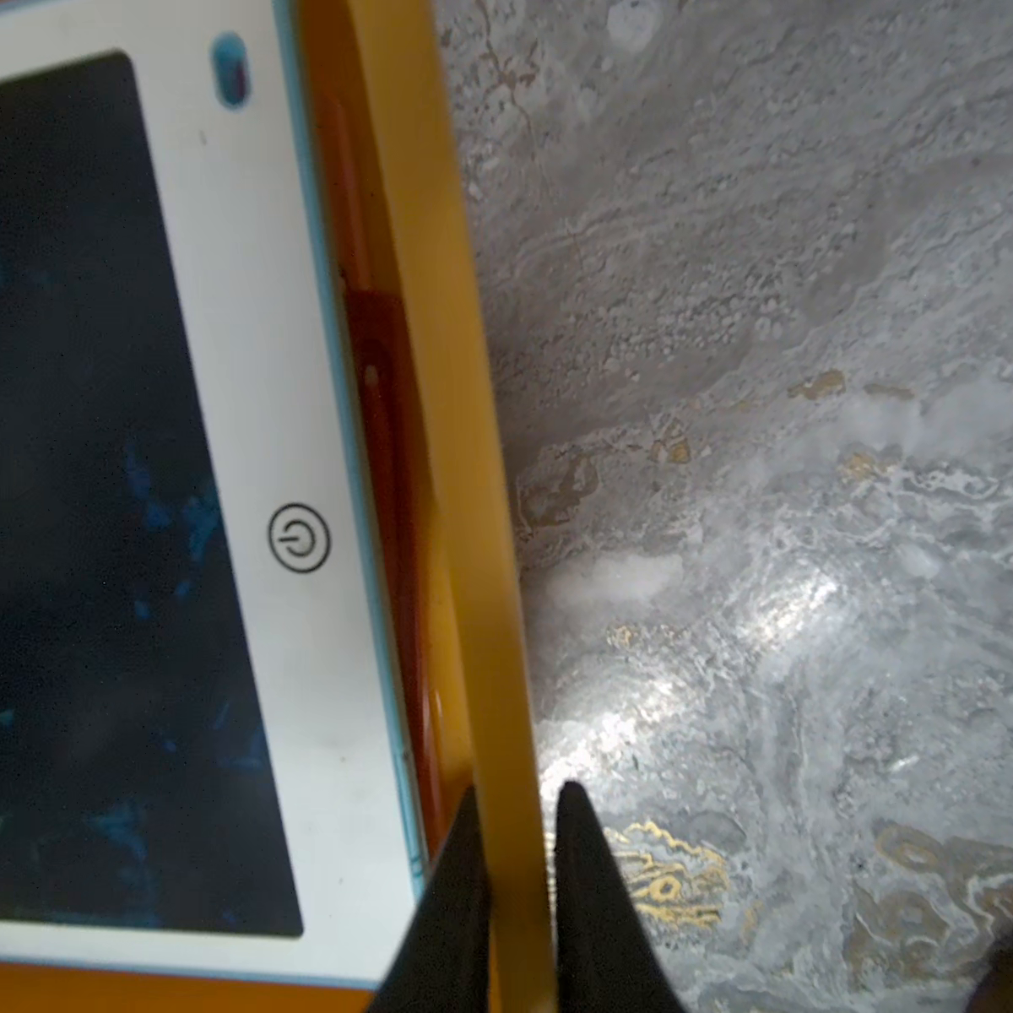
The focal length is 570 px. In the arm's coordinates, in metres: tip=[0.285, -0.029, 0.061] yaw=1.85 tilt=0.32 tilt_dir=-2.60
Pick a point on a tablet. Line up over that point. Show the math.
Tablet: at (78, 744)
Spot straight below the gripper: (553, 677)
Gap right in the picture: about -0.107 m
Gap up in the picture: about -0.009 m
Picture right, in the arm's axes = (cos(yaw), sin(yaw)) = (cos(1.85), sin(1.85)) = (-0.276, 0.961)
Picture up, in the arm's axes = (-sin(yaw), cos(yaw)) = (-0.961, -0.276)
Move = gap right * picture right + gap up * picture up = -0.107 * (-0.276, 0.961) + (-0.009) * (-0.961, -0.276) = (0.038, -0.100) m
Goal = tip + move = (0.285, -0.029) + (0.038, -0.100) = (0.323, -0.129) m
Distance to move = sqrt(0.038^2 + (-0.100)^2) = 0.107 m
Lined up already (within 0.02 m)? 0.107 >= 0.02, so no
